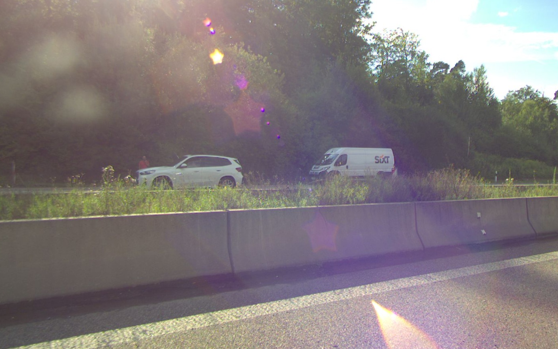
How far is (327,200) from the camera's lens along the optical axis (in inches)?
258

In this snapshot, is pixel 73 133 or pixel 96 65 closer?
pixel 73 133

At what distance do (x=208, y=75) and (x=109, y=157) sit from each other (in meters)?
7.95

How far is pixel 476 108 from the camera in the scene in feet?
222

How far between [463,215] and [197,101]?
792 inches

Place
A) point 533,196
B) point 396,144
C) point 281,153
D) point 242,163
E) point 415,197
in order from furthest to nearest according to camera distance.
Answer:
point 396,144 → point 281,153 → point 242,163 → point 533,196 → point 415,197

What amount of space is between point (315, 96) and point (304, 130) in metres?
4.35

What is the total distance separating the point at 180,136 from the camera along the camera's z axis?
87.9 feet

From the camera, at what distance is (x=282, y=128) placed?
30.2 meters

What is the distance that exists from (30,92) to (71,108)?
2.17 m

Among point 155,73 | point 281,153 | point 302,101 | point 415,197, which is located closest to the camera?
point 415,197

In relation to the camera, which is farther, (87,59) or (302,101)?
(302,101)

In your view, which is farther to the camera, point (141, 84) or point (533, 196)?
point (141, 84)

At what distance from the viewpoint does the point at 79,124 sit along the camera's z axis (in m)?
23.9

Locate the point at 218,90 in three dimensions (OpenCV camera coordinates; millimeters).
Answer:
(-4202, -5677, 27794)

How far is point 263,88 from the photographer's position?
27629mm

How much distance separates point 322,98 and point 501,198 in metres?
25.9

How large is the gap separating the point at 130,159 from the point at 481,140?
44022 mm

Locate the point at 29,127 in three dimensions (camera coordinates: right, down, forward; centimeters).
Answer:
(-1466, -267, 2389)

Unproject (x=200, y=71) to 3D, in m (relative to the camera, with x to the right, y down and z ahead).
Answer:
(-5.01, -6.35, 25.54)

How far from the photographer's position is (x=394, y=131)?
1475 inches

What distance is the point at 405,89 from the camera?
220ft

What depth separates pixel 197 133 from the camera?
27644mm
